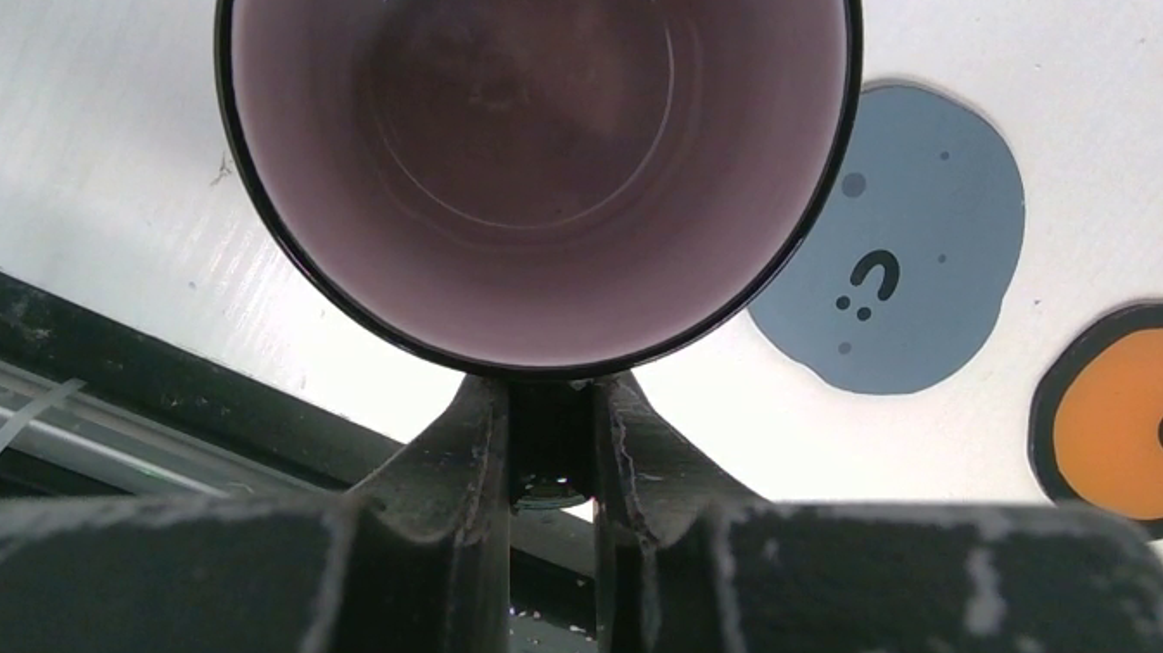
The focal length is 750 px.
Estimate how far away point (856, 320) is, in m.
0.213
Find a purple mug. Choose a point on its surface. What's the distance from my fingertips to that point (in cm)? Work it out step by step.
Where the fingertips would meet: at (557, 365), depth ≈ 14.9 cm
Purple mug: at (538, 42), depth ≈ 14.5 cm
Forward = object depth - fingertip depth = 14.5 - 14.9 = -0.4 cm
Right of the fingertips ≈ -0.4 cm
Down from the fingertips ≈ -6.3 cm
Straight-line distance = √(forward² + right² + down²) = √((-0.4)² + (-0.4)² + (-6.3)²) = 6.3 cm
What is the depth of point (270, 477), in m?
0.213
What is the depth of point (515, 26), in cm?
14.3
